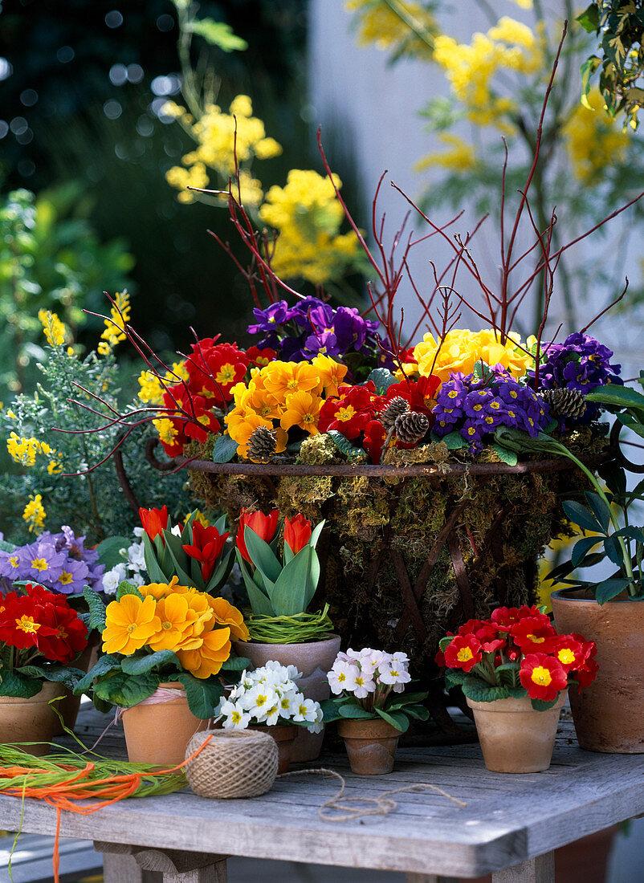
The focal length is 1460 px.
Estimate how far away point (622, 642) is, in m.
1.52
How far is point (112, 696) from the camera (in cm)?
145.5
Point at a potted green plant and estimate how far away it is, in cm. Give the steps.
Position in the image: (286, 606)
Endpoints: (268, 514), (316, 756)
Size in the image = sqrt((316 - 268)^2 + (756 - 514)^2) = 247 px
Physical size: about 25.6 cm
Distance from the camera = focal length * physical size / size in the image = 1460 * 25.6 / 247 = 151.3 cm
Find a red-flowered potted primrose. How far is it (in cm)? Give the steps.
Position in the image: (516, 682)
Endpoints: (511, 608), (523, 771)
Size in the image = sqrt((523 - 511)^2 + (771 - 608)^2) = 163 px
Physical size: about 16.2 cm
Distance from the camera = focal length * physical size / size in the image = 1460 * 16.2 / 163 = 145.1 cm
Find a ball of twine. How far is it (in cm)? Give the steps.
Position in the image: (232, 764)
Endpoints: (185, 767), (276, 759)
Size in the image = sqrt((276 - 185)^2 + (767 - 759)^2) = 91 px
Physical size: about 8.6 cm
Distance from the camera = focal length * physical size / size in the image = 1460 * 8.6 / 91 = 138.0 cm
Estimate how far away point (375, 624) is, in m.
1.61
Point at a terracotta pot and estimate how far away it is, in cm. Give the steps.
Position in the image: (307, 682)
Endpoints: (289, 644), (319, 756)
Size in the image = sqrt((319 - 289)^2 + (756 - 644)^2) = 116 px
Physical size: about 12.0 cm
Distance from the camera = focal length * physical size / size in the image = 1460 * 12.0 / 116 = 151.0 cm
